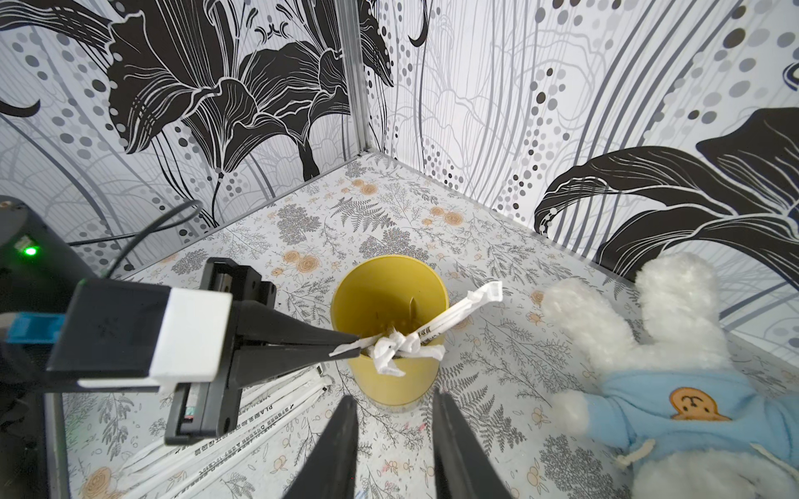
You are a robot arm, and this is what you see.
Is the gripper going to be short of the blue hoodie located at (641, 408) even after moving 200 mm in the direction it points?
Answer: No.
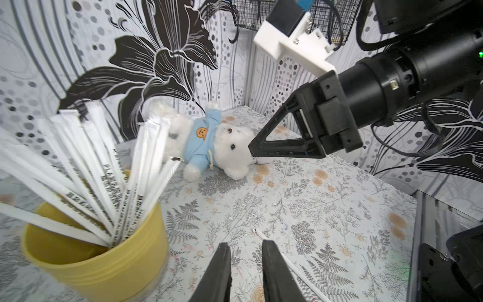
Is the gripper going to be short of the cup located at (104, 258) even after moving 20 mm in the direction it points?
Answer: Yes.
